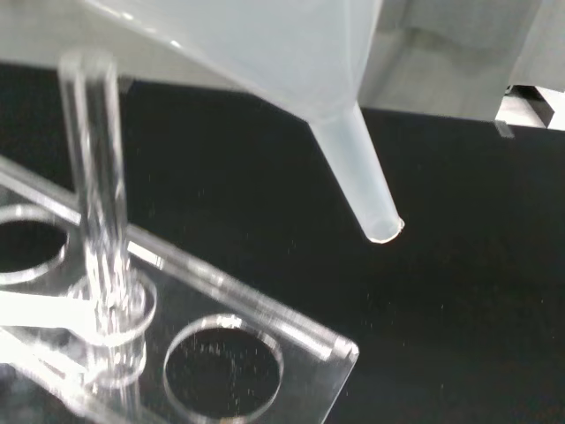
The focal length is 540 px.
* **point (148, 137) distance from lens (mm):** 661
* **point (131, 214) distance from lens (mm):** 549
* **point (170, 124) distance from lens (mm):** 692
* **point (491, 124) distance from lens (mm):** 800
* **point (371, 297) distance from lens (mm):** 499
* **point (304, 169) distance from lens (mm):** 649
